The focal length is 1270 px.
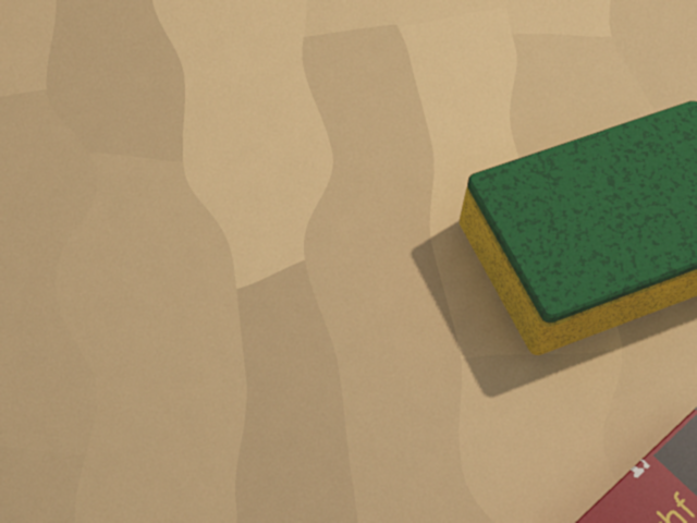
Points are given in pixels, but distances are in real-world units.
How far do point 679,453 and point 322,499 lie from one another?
5.14 inches

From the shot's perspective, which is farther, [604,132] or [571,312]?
[604,132]

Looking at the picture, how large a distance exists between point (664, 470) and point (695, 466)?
0.01 m

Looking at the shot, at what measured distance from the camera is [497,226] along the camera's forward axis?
0.49 metres

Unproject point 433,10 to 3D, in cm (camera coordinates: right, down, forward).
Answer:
(4.0, -11.7, 59.3)

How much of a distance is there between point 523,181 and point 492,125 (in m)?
0.06

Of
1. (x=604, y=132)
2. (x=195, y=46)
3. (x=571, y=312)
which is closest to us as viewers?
(x=571, y=312)

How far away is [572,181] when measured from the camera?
0.51 metres

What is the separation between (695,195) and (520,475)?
132 millimetres

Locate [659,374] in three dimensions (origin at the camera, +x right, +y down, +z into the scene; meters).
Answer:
(0.122, 0.044, 0.501)

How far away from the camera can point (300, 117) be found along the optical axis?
55.7cm

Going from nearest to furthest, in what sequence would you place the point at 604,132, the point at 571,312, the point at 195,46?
the point at 571,312
the point at 604,132
the point at 195,46

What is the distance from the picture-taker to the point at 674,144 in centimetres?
51.7

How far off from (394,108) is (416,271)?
0.08 m

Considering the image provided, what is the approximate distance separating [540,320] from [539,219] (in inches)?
1.63

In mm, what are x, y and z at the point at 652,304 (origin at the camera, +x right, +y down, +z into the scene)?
(121, 17, 505)

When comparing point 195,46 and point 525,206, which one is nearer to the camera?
point 525,206

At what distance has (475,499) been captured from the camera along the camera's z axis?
47.1cm

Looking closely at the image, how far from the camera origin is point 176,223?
52.6 cm

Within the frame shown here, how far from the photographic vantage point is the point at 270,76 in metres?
0.57

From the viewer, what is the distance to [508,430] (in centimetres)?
48.5

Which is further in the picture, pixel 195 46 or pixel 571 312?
pixel 195 46

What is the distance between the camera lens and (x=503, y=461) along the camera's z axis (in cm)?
47.9
